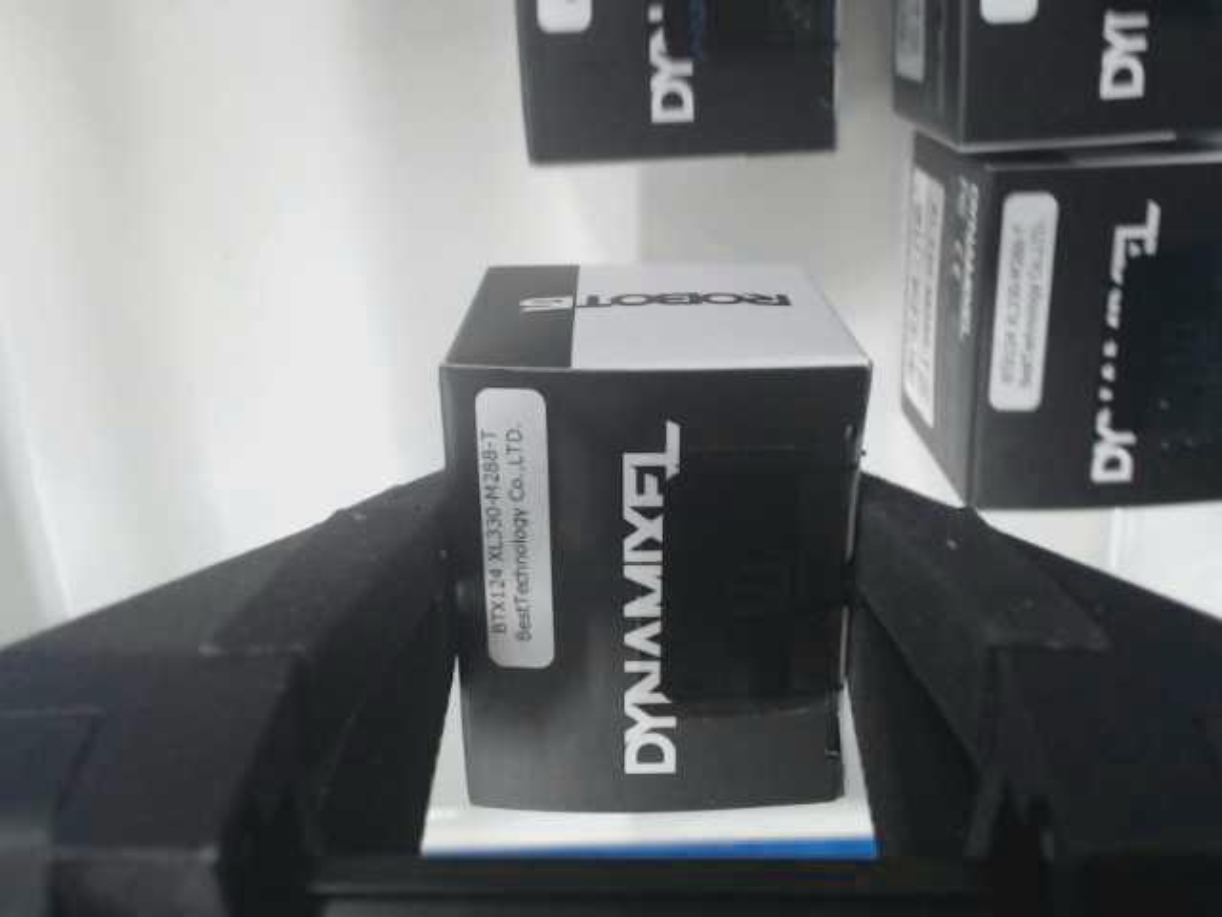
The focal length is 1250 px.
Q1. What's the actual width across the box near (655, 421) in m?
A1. roughly 0.045 m

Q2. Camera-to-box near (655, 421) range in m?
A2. roughly 0.132 m

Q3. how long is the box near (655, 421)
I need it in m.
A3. roughly 0.069 m

